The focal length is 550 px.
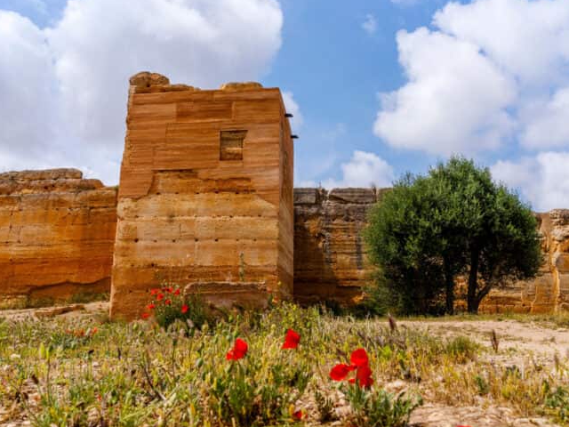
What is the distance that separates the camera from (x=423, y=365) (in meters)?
4.16

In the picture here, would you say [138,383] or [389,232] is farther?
[389,232]

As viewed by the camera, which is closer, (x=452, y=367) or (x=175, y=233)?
(x=452, y=367)

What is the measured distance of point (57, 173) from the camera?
1663 cm

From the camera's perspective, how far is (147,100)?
11.8 metres

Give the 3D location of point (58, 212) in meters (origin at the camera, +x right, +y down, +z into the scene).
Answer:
(-6.39, -0.06, 15.97)

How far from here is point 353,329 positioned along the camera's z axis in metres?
5.37

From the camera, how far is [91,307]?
13.3 metres

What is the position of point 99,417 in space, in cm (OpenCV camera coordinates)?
(-104, 114, 322)

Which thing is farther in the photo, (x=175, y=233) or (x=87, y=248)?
(x=87, y=248)

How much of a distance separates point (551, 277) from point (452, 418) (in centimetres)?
1557

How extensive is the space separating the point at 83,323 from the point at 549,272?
1374 centimetres

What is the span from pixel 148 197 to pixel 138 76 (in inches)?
112

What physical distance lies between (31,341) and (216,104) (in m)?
6.21

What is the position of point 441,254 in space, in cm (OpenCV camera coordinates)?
(398, 104, 1394)

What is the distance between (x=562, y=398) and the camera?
10.5 feet

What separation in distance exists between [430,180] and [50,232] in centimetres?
1060

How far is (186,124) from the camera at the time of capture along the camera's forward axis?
1158cm

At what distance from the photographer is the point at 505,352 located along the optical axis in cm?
551

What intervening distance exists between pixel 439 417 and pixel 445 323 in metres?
7.20

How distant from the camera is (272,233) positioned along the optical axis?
1099 cm

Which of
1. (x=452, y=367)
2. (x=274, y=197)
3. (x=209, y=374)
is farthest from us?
(x=274, y=197)

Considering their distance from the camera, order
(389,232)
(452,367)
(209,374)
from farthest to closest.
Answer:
1. (389,232)
2. (452,367)
3. (209,374)
